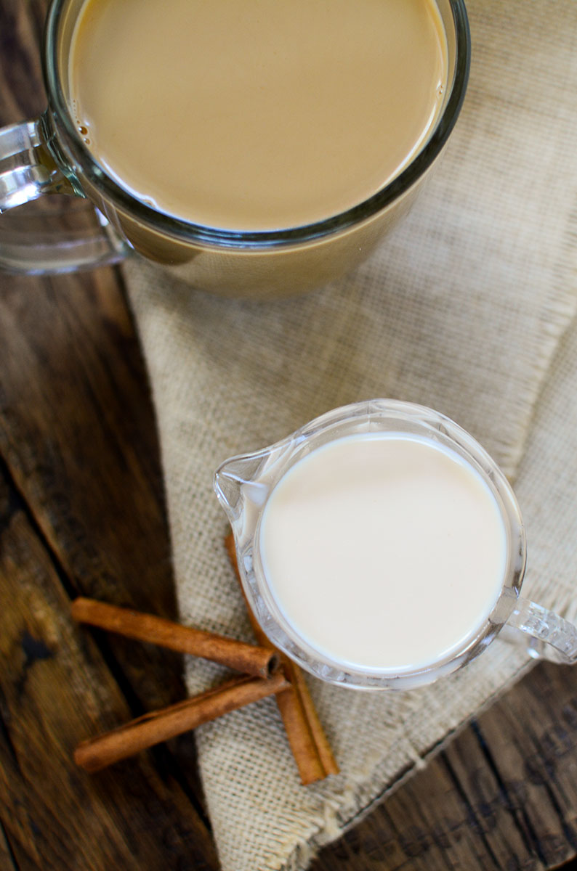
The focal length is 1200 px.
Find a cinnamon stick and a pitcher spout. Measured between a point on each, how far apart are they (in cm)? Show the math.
Cinnamon stick: pixel (294, 705), depth ≈ 35.8 cm
Pitcher spout: pixel (240, 483), depth ≈ 33.3 cm
Gap across the image ≈ 6.9 cm
Depth gap = 35.8 - 33.3 = 2.5 cm
Total distance = sqrt(gap across the image^2 + depth gap^2) = sqrt(6.9^2 + 2.5^2) = 7.3 cm
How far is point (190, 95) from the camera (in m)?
0.309
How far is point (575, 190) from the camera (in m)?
0.366
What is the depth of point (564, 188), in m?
0.366
